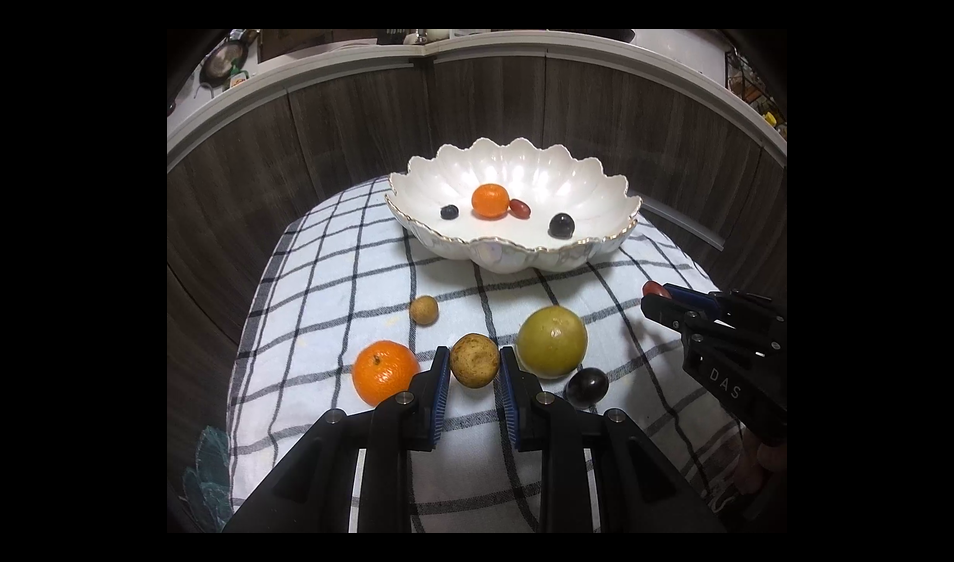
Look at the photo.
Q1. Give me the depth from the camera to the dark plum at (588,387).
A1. Roughly 12.6 centimetres from the viewpoint.

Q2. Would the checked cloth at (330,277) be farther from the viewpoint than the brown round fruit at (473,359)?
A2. yes

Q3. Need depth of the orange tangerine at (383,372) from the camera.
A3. The depth is 12.8 centimetres.

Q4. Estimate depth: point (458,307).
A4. The depth is 20.0 centimetres.

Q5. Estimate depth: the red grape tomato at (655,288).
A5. 13.8 centimetres from the camera.

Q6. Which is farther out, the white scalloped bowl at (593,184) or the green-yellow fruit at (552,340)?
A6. The farther one is the white scalloped bowl.

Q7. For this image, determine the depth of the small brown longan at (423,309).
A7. 18.1 centimetres, roughly.

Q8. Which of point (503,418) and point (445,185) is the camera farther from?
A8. It would be point (445,185).

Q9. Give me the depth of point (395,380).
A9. Its depth is about 12.8 centimetres.

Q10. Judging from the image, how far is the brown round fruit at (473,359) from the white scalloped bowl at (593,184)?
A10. About 29.8 centimetres, straight-line.

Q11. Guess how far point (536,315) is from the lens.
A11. Around 14.4 centimetres.

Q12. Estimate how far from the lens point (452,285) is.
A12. Roughly 21.8 centimetres.

